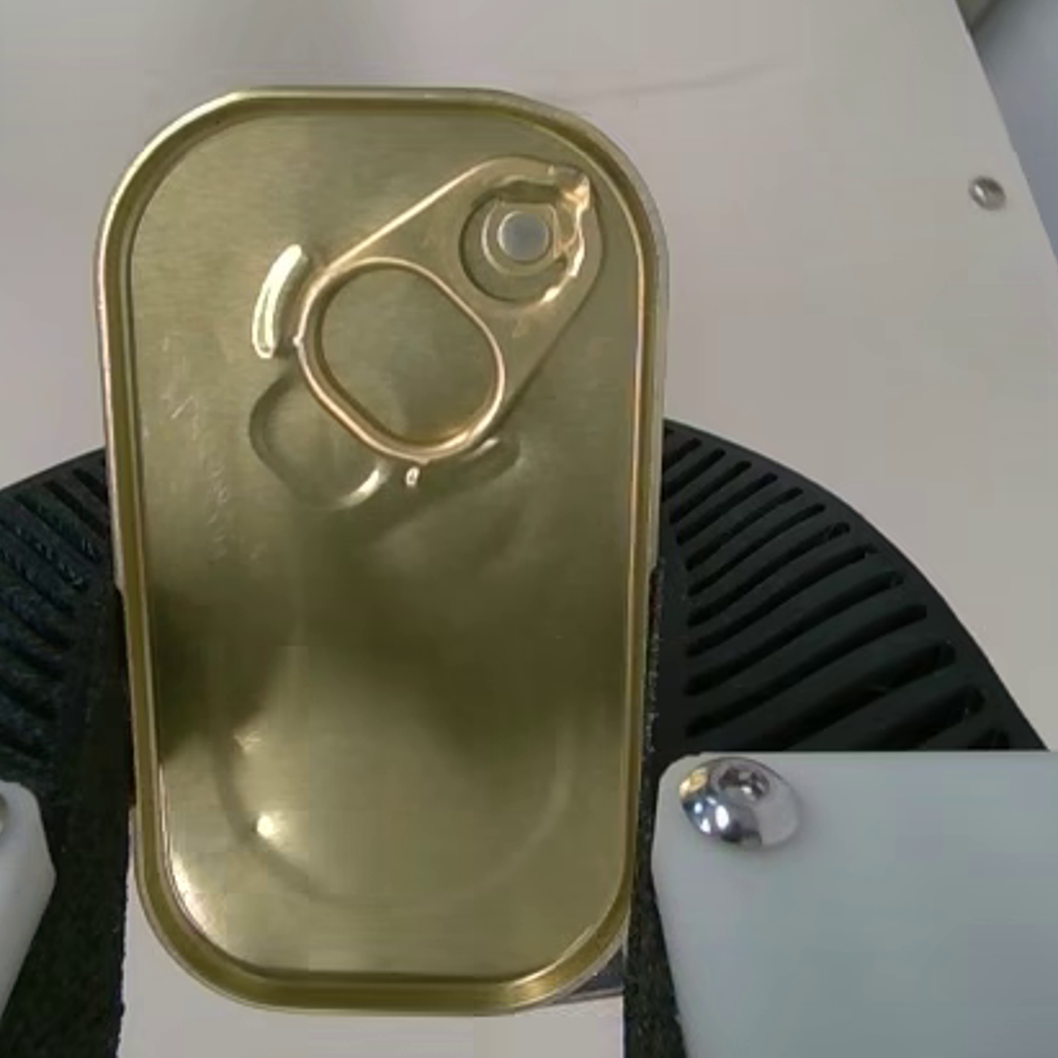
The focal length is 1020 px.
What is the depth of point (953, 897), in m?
0.057
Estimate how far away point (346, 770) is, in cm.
9.4
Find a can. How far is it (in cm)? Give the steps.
Pixel: (379, 299)
Opposite edges: (117, 552), (652, 552)
Apparent span = 652 - 117 = 535 px
Physical span: about 4.8 cm
Depth = focal length * physical span / apparent span = 1020 * 4.8 / 535 = 9.2 cm
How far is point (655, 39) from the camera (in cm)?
41.6
